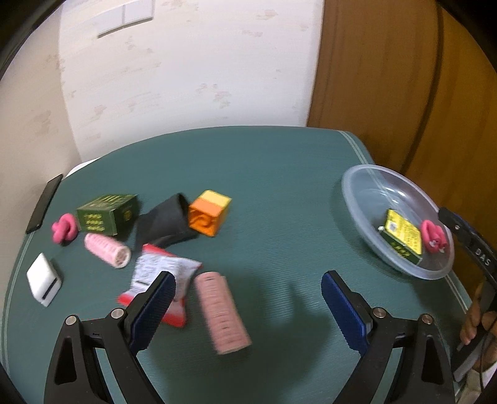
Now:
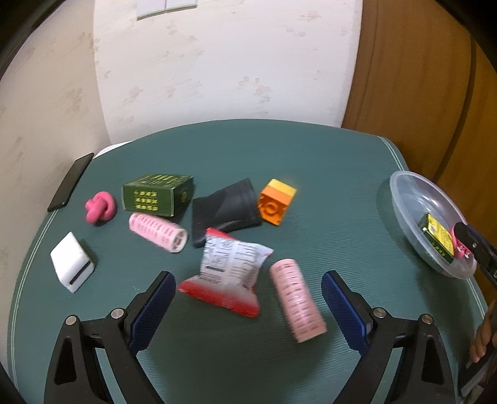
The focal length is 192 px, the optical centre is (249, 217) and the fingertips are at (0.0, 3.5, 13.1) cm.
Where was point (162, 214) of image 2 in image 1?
[108, 233]
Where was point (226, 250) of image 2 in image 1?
[153, 265]
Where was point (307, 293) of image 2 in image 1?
[230, 306]
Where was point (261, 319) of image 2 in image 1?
[188, 330]
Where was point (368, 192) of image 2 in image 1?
[320, 192]
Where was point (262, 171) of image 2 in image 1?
[208, 180]
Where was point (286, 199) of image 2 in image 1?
[216, 210]
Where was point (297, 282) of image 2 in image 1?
[217, 295]
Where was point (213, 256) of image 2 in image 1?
[143, 271]
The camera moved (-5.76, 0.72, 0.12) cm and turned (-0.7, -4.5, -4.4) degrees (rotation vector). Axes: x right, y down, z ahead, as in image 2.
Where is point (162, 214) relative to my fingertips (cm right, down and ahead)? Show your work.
Match in image 1: (108, 233)
Lens distortion: too large to triangulate
Estimated depth ≈ 18.5 cm
Right of the camera ≈ -9.1 cm
Down from the camera ≈ -0.3 cm
From the fingertips = (right, down, depth) - fingertips = (-9.1, -0.3, 18.5) - (0.0, 3.5, 13.1) = (-9.1, -3.8, 5.4) cm
Between the fingers? no
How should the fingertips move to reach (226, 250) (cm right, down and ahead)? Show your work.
Match in image 1: (153, 265)
Lens distortion: too large to triangulate
Estimated depth ≈ 16.4 cm
Right of the camera = (x - centre x) · depth / focal length = (226 - 249) · 16.4 / 192 = -2.0 cm
Down from the camera = (y - centre y) · depth / focal length = (250 - 217) · 16.4 / 192 = 2.8 cm
From the fingertips = (right, down, depth) - fingertips = (-2.0, 2.8, 16.4) - (0.0, 3.5, 13.1) = (-2.0, -0.7, 3.3) cm
Between the fingers? no
